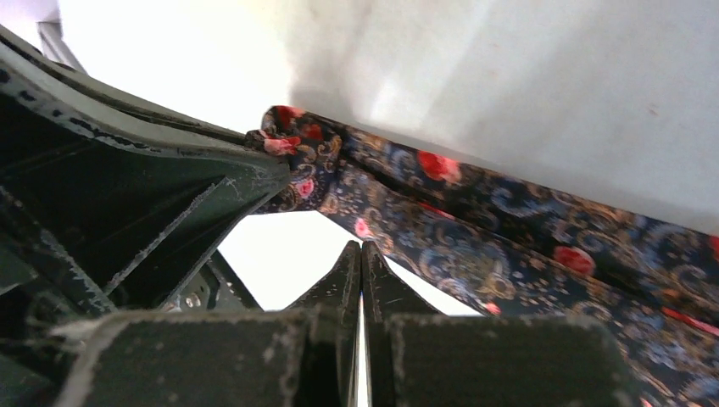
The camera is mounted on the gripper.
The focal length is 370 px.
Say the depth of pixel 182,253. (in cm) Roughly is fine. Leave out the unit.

13

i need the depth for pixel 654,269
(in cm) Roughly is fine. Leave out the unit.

10

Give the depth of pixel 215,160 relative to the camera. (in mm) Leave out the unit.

116

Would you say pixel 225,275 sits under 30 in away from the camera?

yes

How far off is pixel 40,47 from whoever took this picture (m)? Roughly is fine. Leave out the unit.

0.46

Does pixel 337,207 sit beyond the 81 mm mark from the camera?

yes

